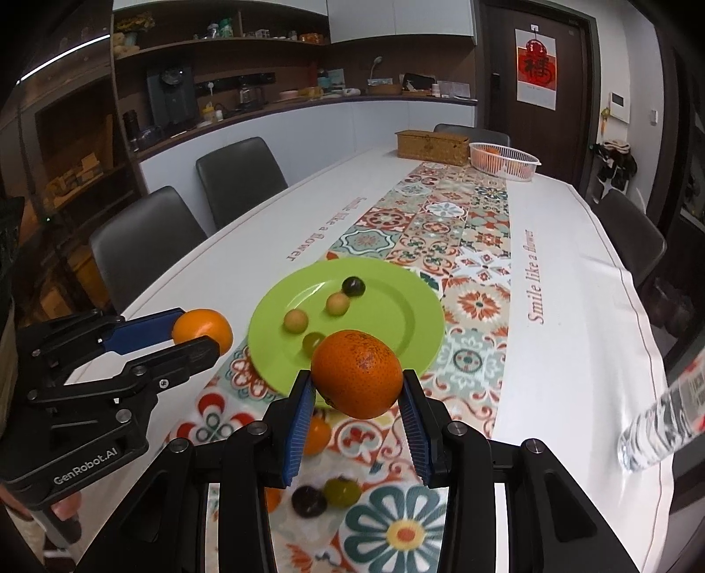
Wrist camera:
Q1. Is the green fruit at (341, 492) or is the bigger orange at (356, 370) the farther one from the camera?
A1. the green fruit

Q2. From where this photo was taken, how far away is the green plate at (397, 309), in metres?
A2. about 0.321 metres

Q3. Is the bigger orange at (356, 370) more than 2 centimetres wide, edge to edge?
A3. yes

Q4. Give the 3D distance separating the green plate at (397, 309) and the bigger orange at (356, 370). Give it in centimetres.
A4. about 22.7 centimetres

